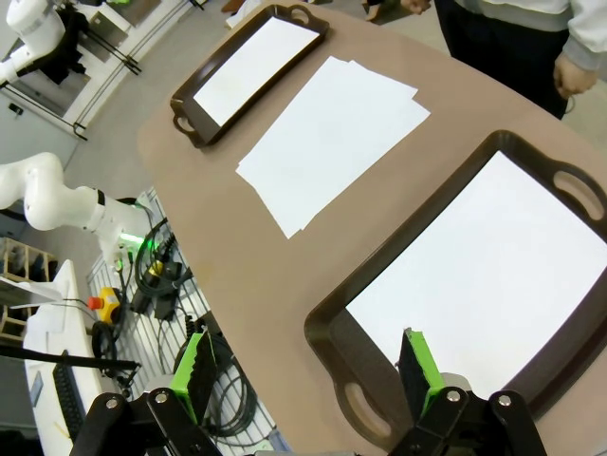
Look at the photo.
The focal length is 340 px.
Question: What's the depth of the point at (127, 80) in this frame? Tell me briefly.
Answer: Around 332.2 cm.

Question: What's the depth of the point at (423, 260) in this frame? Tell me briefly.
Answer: Around 41.2 cm.

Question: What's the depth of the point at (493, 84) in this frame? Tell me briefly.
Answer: Around 44.4 cm.

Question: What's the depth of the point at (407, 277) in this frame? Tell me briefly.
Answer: Around 41.6 cm.

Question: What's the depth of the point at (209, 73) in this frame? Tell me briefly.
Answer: Around 79.7 cm.

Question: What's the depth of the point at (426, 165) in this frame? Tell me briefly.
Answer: Around 45.9 cm.

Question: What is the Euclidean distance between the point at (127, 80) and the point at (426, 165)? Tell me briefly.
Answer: I get 401.5 cm.

